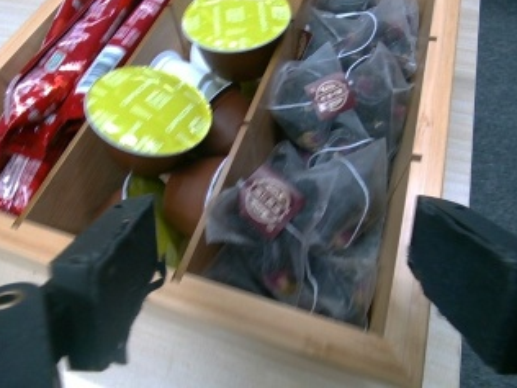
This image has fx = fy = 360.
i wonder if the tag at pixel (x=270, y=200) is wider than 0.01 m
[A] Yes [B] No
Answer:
A
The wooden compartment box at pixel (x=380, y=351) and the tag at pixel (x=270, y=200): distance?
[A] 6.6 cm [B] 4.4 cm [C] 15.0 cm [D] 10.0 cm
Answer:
A
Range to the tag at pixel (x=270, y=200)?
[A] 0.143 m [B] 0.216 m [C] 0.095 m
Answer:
A
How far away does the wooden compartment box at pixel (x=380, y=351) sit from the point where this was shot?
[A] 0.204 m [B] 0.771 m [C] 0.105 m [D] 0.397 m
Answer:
C
